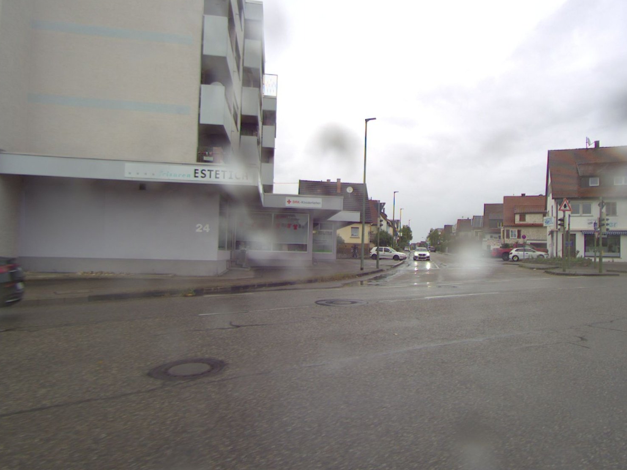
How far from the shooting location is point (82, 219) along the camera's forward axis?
16.8 meters

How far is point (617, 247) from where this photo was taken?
41.1 meters

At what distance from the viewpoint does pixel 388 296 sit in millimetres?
10378

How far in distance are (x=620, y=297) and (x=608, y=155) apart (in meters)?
43.4

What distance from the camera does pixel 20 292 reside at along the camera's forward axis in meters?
7.47

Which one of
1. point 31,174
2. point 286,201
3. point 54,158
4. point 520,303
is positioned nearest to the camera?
point 520,303

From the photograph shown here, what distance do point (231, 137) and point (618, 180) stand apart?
137 ft

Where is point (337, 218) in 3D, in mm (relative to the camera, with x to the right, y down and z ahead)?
(2093, -1327, 35364)

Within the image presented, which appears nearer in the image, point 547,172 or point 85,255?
point 85,255

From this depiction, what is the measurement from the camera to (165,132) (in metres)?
16.9

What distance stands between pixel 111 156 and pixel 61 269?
854cm

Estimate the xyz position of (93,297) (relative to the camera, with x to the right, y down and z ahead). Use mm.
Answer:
(-5327, 1462, 10546)

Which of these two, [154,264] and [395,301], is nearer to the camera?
[395,301]

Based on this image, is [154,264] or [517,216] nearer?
[154,264]

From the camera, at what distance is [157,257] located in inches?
661

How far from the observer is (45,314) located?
307 inches

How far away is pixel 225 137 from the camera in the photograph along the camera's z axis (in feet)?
66.1

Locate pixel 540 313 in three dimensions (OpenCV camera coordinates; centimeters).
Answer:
(464, 154, 823)

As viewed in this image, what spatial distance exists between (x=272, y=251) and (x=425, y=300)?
15.4m

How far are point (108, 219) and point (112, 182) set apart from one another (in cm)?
136

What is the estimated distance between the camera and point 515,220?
216ft

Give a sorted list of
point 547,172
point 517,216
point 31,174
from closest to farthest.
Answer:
point 31,174, point 547,172, point 517,216

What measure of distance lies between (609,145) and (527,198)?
22733mm
